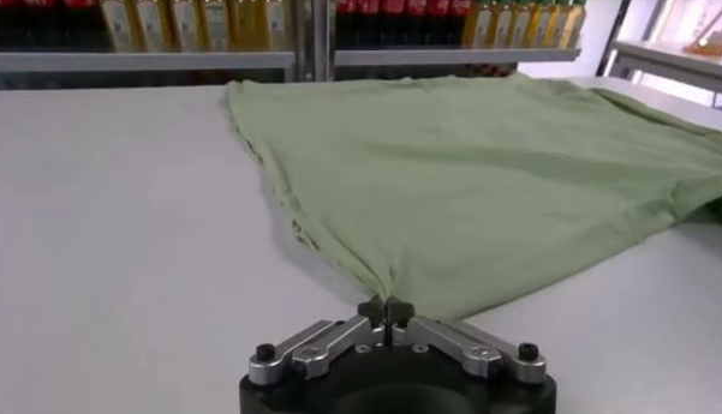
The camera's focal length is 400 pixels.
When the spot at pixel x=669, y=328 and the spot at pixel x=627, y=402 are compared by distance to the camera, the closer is the spot at pixel x=627, y=402.
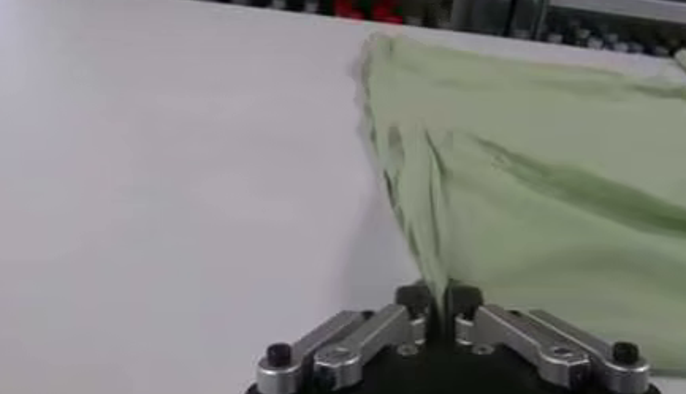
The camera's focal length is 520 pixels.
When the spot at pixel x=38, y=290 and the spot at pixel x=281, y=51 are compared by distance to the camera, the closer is the spot at pixel x=38, y=290.
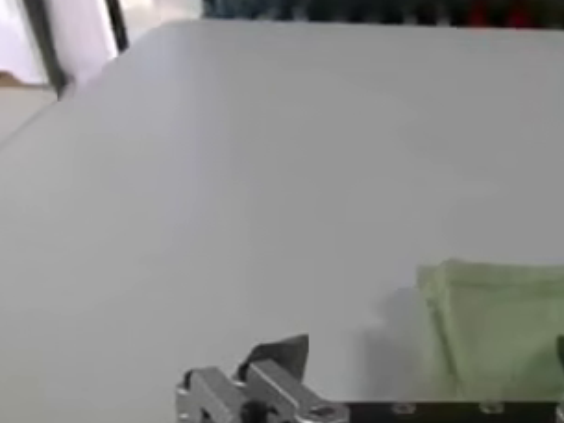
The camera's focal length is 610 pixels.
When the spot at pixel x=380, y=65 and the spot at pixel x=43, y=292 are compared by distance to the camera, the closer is the spot at pixel x=43, y=292.
